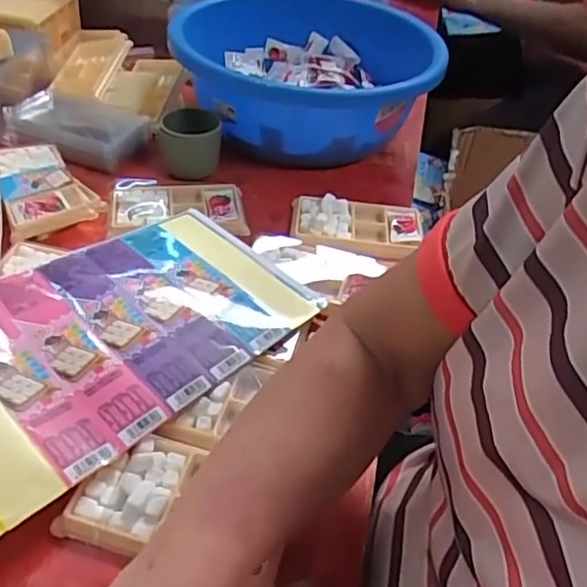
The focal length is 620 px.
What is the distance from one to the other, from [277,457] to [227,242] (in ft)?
0.950

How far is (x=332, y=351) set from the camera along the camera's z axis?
343mm

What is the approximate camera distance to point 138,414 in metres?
0.416

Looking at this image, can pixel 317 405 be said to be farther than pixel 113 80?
No

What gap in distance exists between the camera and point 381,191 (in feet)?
2.212

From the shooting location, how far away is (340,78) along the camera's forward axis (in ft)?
2.678

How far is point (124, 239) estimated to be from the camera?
53.2cm

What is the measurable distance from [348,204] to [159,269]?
22.4 centimetres

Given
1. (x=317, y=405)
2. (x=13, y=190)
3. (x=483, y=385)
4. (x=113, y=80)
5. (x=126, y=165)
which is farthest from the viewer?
(x=113, y=80)

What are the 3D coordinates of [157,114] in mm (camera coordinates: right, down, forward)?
(-163, -214, 725)

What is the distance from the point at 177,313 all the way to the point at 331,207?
22.3 centimetres

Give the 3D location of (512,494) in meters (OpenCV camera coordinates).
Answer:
(0.091, 0.083, 0.260)

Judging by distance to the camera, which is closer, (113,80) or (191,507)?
(191,507)

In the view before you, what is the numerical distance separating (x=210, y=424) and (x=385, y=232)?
287 millimetres

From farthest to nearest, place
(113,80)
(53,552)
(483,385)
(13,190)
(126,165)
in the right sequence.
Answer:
1. (113,80)
2. (126,165)
3. (13,190)
4. (53,552)
5. (483,385)

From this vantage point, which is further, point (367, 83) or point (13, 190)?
point (367, 83)

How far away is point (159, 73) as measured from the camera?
770 mm

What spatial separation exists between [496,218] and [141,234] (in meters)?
0.343

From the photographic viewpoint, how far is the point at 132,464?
0.400 meters

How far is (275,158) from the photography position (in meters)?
0.698

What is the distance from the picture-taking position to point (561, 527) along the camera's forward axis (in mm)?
243

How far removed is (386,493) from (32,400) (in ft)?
0.818

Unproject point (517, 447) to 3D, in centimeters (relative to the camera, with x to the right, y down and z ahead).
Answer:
(9.2, 6.3, 25.8)
